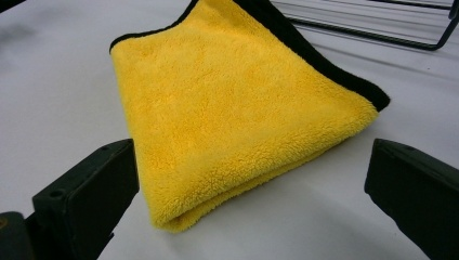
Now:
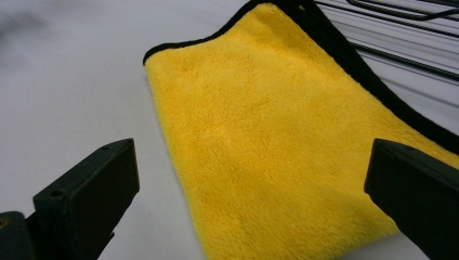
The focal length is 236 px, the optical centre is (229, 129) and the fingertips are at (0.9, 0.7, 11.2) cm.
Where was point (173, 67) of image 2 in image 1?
[135, 53]
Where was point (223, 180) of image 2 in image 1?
[165, 136]
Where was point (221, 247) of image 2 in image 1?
[153, 184]
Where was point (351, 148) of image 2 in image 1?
[275, 100]
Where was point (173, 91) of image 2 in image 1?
[132, 72]
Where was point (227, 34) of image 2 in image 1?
[184, 21]
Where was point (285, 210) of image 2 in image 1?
[210, 152]
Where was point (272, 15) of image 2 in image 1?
out of view
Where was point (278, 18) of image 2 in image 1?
[222, 1]
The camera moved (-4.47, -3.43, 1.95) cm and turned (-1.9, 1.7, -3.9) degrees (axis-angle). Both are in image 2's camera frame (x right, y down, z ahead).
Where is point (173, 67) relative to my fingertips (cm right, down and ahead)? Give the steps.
In image 1: (135, 53)
Lens distortion: small
Corrected for the turn = (135, 53) rotated by (1.9, -1.7, 3.9) degrees = (131, 37)
Shift in x = 131 - 173 = -42 px
Pixels from centre = 131 - 229 = -98 px
Depth = (focal length * move right - pixels from centre * move ahead) / shift = (236 * (-4.47) - (-98) * 1.95) / (-42) = (-1054.92 - (-191.1)) / (-42) = -863.82 / (-42) = 20.6 cm
Right of the camera = (x - centre x) * depth / focal length = (173 - 229) * 20.6 / 236 = -4.9 cm
Down from the camera = (y - centre y) * depth / focal length = (67 - 129) * 20.6 / 236 = -5.4 cm
From the fingertips = (right, down, depth) - fingertips = (-4.9, -5.4, 20.6) - (0.9, 0.7, 11.2) = (-5.8, -6.1, 9.4) cm
Between the fingers? no
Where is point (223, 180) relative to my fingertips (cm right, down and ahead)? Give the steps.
In image 1: (165, 136)
Lens distortion: small
Corrected for the turn = (165, 136) rotated by (1.9, -1.7, 3.9) degrees = (157, 124)
Shift in x = 157 - 223 = -66 px
Pixels from centre = 157 - 229 = -72 px
Depth = (focal length * move right - pixels from centre * move ahead) / shift = (236 * (-4.47) - (-72) * 1.95) / (-66) = (-1054.92 - (-140.4)) / (-66) = -914.52 / (-66) = 13.9 cm
Right of the camera = (x - centre x) * depth / focal length = (223 - 229) * 13.9 / 236 = -0.4 cm
Down from the camera = (y - centre y) * depth / focal length = (180 - 129) * 13.9 / 236 = 3.0 cm
From the fingertips = (right, down, depth) - fingertips = (-0.4, 3.0, 13.9) - (0.9, 0.7, 11.2) = (-1.3, 2.3, 2.7) cm
Between the fingers? no
